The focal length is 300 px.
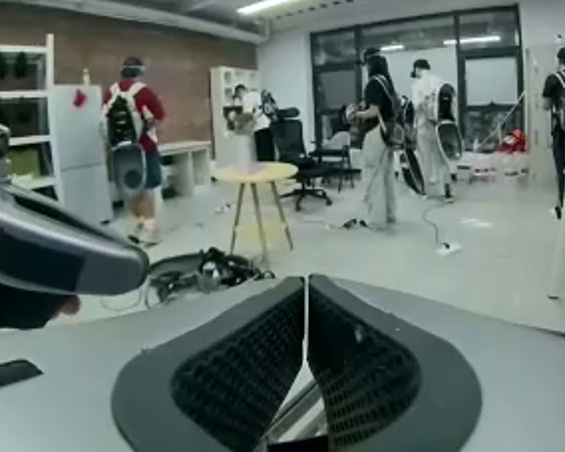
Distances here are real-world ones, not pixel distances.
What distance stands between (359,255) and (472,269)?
2.702 ft

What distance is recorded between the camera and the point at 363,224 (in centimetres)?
287.8

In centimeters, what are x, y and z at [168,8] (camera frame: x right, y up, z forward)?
(-174.8, 300.8, 342.9)

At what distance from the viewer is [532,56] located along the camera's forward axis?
2519mm

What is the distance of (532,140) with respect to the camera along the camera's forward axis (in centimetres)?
289.5

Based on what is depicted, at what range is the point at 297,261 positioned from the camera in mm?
2342

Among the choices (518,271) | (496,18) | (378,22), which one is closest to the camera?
(518,271)

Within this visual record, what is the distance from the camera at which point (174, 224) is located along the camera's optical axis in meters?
3.179

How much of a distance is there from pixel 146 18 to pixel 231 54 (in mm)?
1704

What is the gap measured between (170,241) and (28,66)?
2.228m

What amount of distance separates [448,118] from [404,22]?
2.164 meters

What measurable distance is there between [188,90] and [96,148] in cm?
181.4

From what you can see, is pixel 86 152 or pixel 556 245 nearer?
pixel 556 245

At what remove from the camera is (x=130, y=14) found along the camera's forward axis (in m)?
2.926

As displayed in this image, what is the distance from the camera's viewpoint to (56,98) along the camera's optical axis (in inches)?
96.05

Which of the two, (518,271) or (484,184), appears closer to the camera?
(518,271)

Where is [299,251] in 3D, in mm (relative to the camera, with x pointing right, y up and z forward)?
(136, -212, 2491)

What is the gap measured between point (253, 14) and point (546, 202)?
5.006m

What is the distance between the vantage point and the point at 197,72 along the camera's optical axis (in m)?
4.130

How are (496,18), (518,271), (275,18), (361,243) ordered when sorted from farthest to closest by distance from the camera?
(275,18) → (496,18) → (361,243) → (518,271)

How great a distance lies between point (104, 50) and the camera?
3.044 metres

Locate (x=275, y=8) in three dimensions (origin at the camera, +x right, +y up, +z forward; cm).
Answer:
(-15.7, 345.7, 398.6)

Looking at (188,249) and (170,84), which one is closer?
(188,249)
